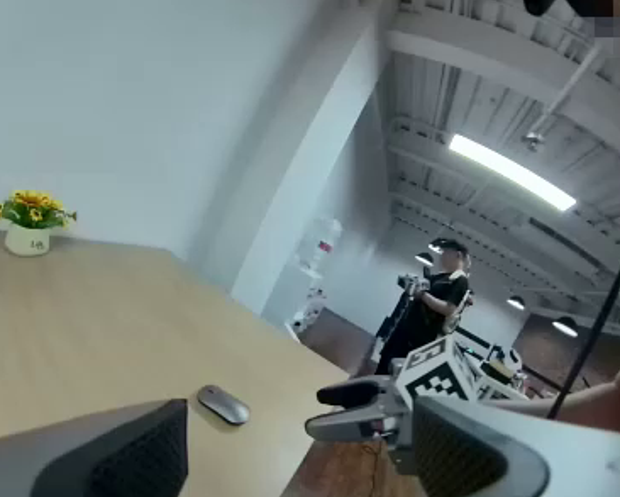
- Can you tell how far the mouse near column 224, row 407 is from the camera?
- approx. 1.3 ft
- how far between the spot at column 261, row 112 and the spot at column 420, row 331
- approx. 6.4 ft
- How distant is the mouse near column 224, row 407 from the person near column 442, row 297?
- approx. 6.3 ft
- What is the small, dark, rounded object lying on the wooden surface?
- It looks like a computer mouse.
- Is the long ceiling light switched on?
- Yes, the long ceiling light is glowing bright white.
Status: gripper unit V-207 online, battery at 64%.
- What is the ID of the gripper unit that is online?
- The gripper unit's ID is V-207.
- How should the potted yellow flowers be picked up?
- Grip the white pot gently around its sides and keep it upright, without squeezing the flowers.
